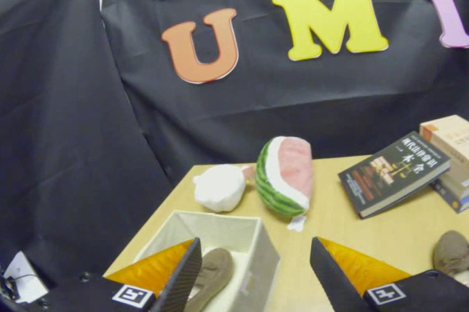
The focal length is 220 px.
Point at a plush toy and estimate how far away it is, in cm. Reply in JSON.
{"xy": [285, 172], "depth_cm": 52.6}
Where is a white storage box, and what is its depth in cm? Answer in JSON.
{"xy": [180, 229], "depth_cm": 42.9}
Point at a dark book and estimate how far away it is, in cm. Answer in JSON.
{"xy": [402, 169], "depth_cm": 47.0}
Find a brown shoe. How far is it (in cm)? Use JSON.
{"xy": [217, 269], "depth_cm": 38.5}
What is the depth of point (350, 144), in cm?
80.1
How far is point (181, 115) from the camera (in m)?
0.90
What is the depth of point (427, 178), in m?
0.41
